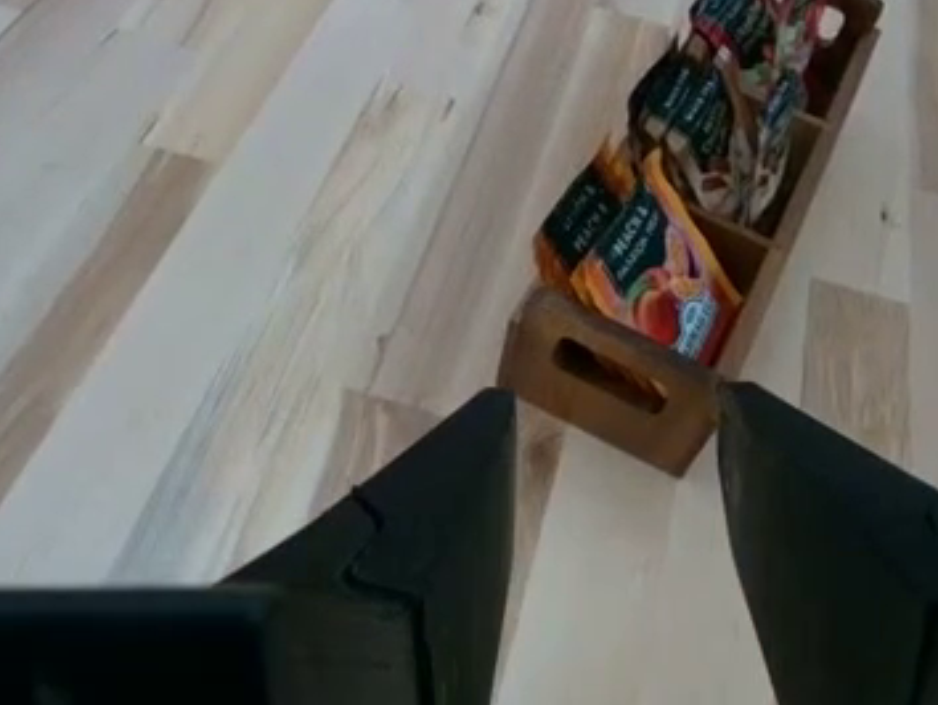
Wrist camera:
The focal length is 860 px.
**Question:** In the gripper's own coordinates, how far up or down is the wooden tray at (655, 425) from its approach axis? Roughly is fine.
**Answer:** Down by 10 centimetres.

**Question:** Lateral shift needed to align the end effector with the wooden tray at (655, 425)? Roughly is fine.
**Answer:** Right by 3 centimetres.

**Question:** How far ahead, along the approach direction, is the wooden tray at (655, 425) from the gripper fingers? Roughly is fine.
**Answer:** Approx. 17 centimetres.

